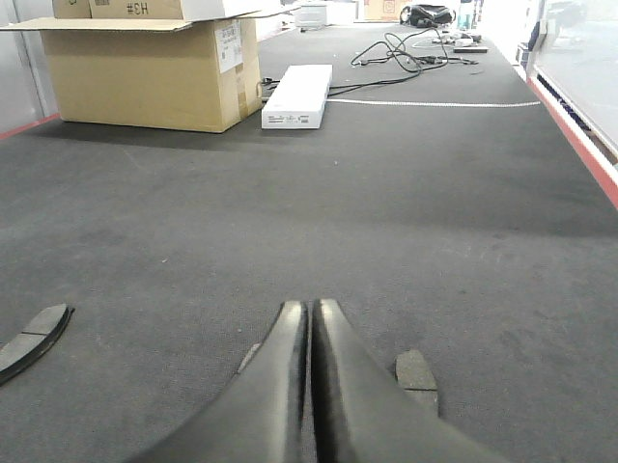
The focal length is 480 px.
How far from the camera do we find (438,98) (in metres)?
1.39

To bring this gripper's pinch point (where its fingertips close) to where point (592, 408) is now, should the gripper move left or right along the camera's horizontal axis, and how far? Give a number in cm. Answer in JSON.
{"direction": "right", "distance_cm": 24.0}

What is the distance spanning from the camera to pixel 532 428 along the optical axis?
0.39 meters

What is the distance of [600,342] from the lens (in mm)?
480

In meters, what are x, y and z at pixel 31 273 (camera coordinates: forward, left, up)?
(0.619, 0.358, -0.073)

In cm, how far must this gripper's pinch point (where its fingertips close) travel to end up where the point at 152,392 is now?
37.4

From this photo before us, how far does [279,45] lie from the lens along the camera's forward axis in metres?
2.61

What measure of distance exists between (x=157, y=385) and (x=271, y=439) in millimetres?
426

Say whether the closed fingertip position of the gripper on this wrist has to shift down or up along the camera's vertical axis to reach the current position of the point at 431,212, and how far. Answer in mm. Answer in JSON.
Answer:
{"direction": "up", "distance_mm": 36}

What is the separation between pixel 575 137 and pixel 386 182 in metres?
0.48

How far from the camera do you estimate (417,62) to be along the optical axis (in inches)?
75.09

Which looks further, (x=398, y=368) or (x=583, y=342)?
(x=583, y=342)

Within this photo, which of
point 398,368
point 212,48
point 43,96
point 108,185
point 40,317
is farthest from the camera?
point 43,96

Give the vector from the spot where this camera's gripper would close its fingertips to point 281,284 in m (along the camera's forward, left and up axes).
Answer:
(0.464, 0.035, -0.053)

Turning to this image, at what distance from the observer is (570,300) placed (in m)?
0.54

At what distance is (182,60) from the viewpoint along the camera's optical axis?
3.527 feet

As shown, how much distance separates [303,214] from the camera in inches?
29.49

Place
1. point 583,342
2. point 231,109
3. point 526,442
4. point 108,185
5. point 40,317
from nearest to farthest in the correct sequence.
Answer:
point 526,442, point 583,342, point 40,317, point 108,185, point 231,109

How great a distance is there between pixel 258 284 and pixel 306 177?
341mm

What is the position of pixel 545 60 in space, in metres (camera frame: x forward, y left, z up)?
(1.527, -0.745, 0.498)

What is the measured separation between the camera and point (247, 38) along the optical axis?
3.959 feet

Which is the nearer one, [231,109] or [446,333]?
[446,333]

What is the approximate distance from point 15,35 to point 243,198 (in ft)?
2.92

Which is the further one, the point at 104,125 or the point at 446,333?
the point at 104,125

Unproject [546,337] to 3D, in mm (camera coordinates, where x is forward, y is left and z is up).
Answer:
(490, -240, -122)

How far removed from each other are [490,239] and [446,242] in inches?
2.43

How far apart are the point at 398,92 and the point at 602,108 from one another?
620 millimetres
